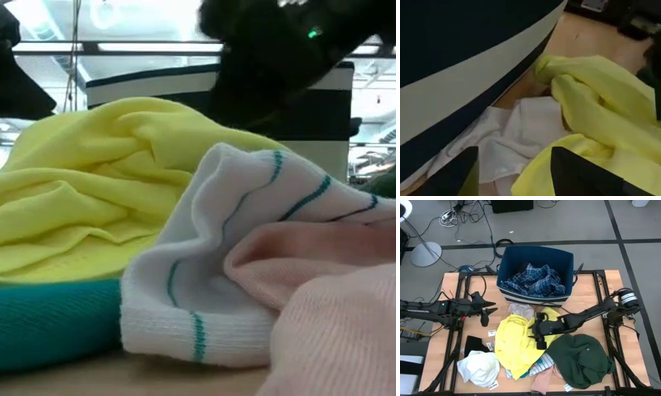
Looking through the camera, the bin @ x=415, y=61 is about 0.16 m away.
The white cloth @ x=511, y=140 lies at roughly 0.31 m from the camera.
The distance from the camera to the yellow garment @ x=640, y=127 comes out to 0.30 m.
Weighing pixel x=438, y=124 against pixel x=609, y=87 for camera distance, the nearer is pixel x=438, y=124.
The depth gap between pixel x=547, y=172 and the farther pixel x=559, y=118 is 0.09 m.
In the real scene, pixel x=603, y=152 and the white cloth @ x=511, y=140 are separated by 0.10 m, point to point.
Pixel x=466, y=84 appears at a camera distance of 0.23 m.
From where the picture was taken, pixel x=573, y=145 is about 0.29 m away.
